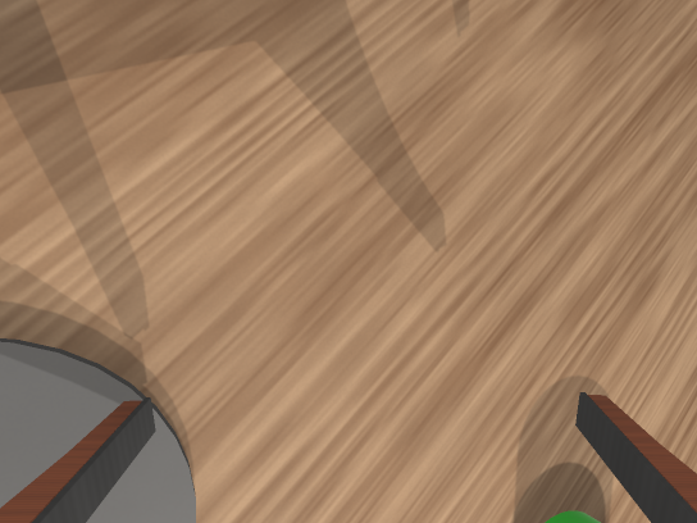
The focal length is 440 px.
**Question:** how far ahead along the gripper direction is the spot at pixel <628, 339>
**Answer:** 82 millimeters

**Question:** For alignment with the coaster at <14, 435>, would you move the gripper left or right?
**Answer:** left

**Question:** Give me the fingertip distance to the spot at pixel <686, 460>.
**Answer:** 191 millimeters

